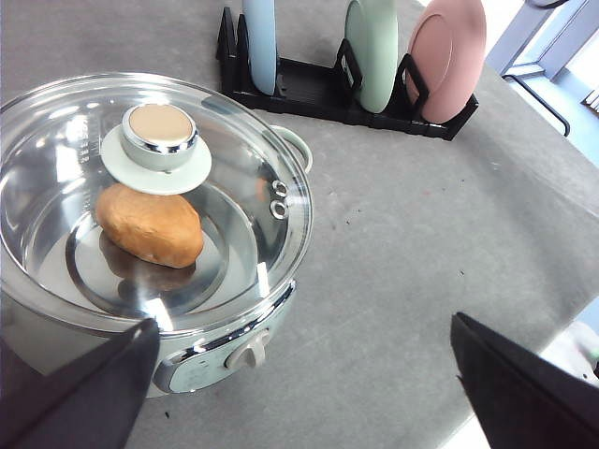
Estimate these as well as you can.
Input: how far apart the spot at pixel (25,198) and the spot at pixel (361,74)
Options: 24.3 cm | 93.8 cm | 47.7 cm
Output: 47.7 cm
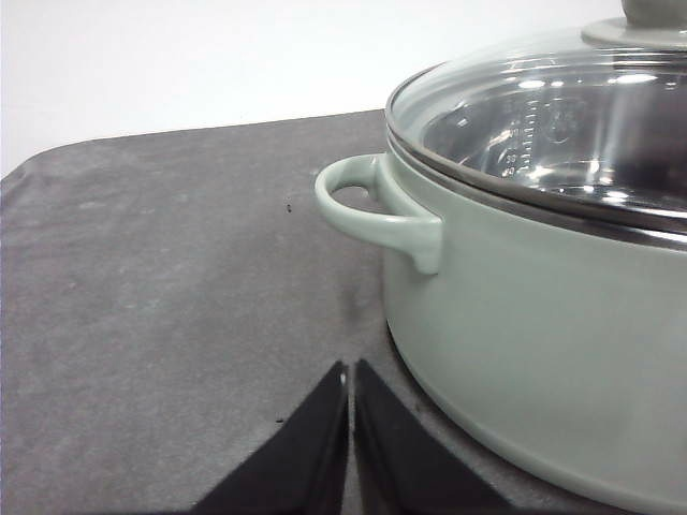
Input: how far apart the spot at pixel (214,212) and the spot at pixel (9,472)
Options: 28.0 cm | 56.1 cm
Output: 28.0 cm
